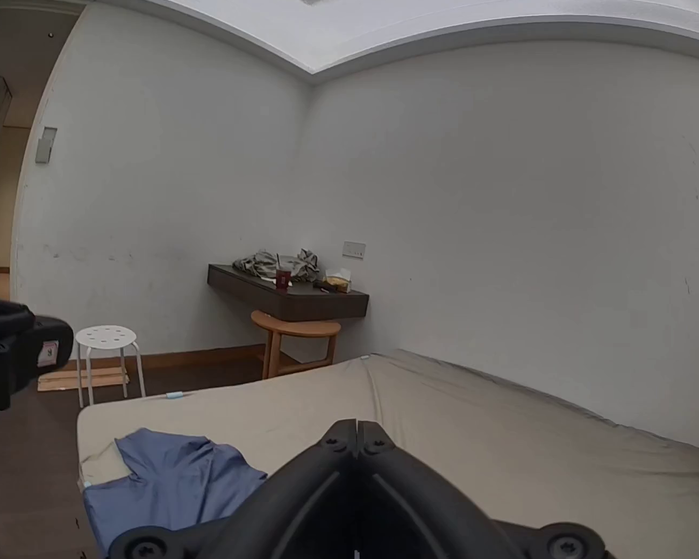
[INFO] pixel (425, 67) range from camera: 162.1 centimeters
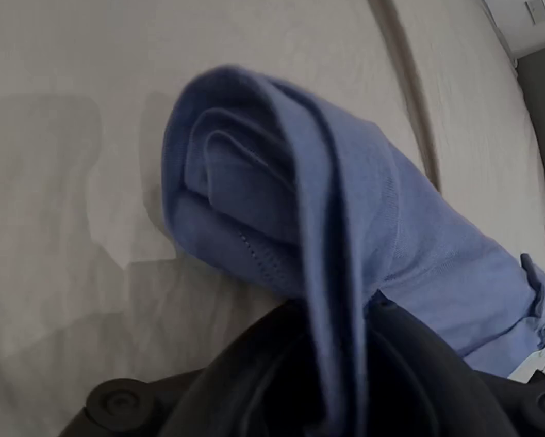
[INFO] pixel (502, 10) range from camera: 86.1 centimeters
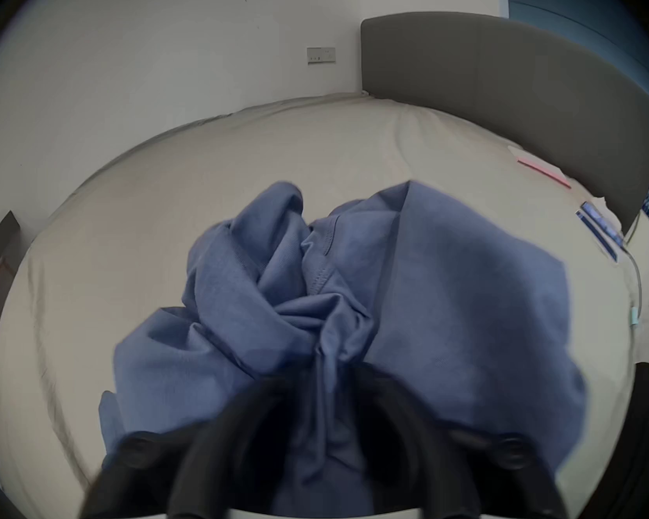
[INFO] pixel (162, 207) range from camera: 29.2 centimeters
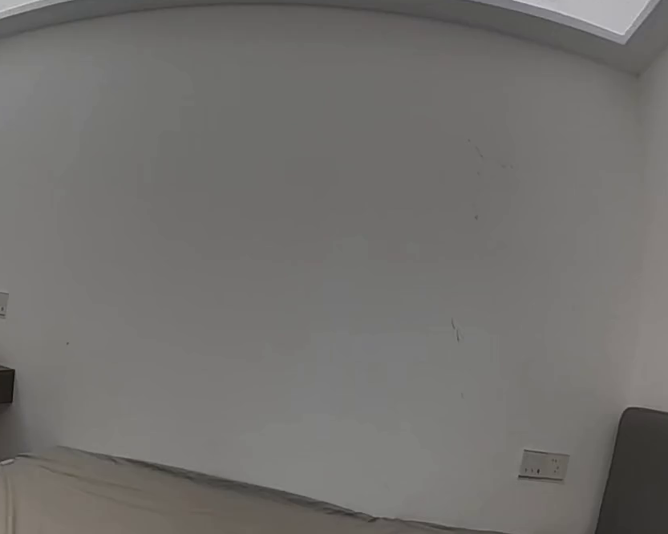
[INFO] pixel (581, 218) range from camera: 149.8 centimeters
